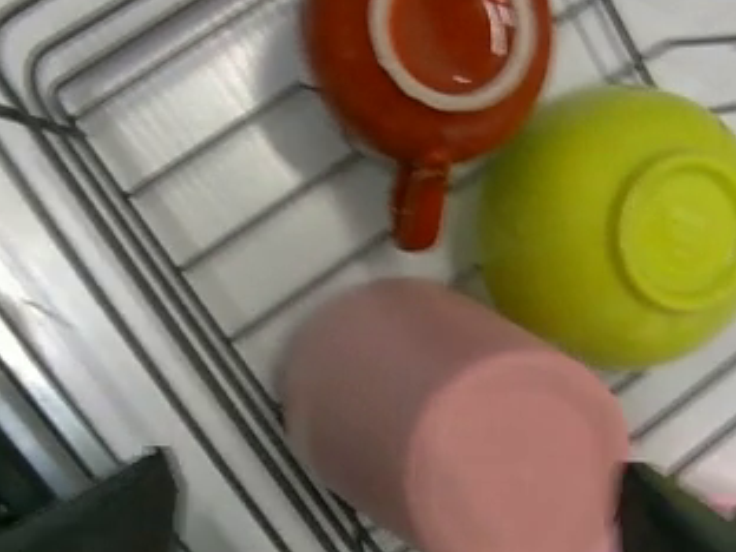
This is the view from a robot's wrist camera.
[request] Could you estimate how far the salmon cup near (447,432) is from the camera in centimetres?
[reply] 21.4
[request] Less than 31 cm between the lens and pixel (541,491)? Return a boolean.
[reply] True
[request] Can you tell me which is farther away, pixel (322,534) or the mug near (430,27)?
[reply] pixel (322,534)
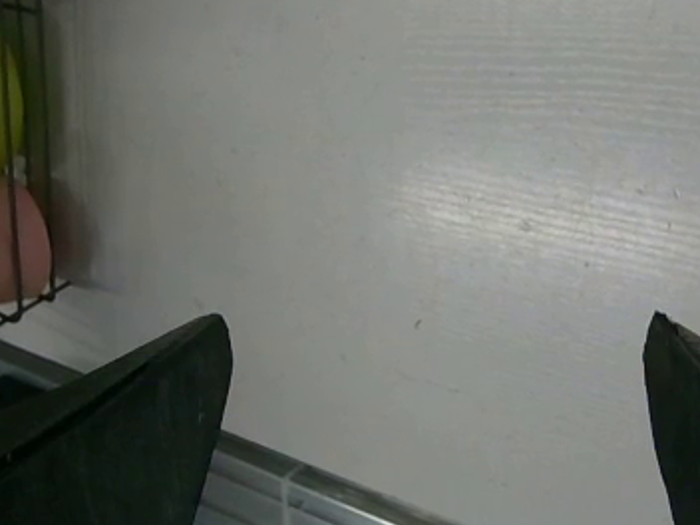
[request] Could you estimate how far pixel (356,448) is from the camera in centimetres?
[reply] 45.1
[request] Less than 20 cm between the lens and pixel (490,38)? Return a boolean.
[reply] False
[request] Can you tell me which is farther away, pixel (327,40) or pixel (22,275)?
[reply] pixel (22,275)
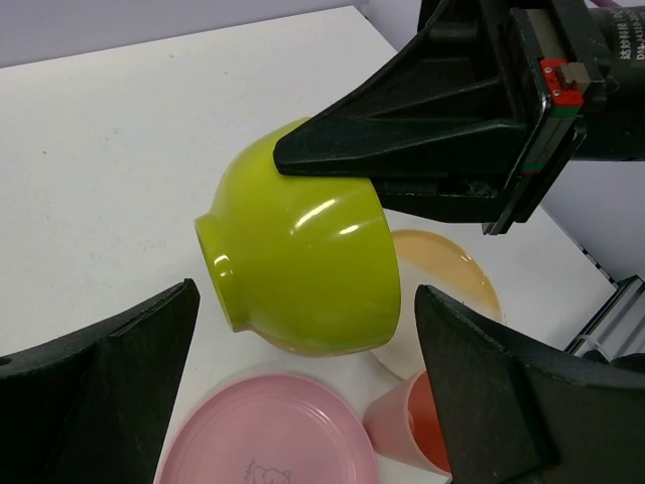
[request] Could you estimate how far the lime-green bowl near (302,262) is from the camera in centimetres?
[reply] 13.5
[request] Less than 25 cm between the lens and the table near (100,121)? Return a boolean.
[reply] False
[request] Can you tell me which is farther away, pixel (383,332) or the pink plate near (268,444)?
[reply] pink plate near (268,444)
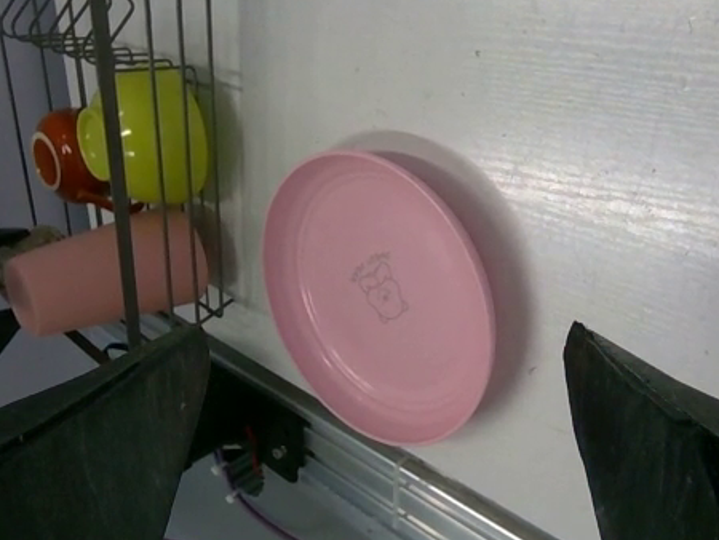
[request] Could you estimate how far the pink plate near (381,297) is from the camera in centimetres?
[reply] 42.4
[request] Less than 30 cm between the lens and the rack near (106,75)? Return a boolean.
[reply] False
[request] Can you tell me which is farther away, pixel (184,425) or pixel (548,0)?
[reply] pixel (548,0)
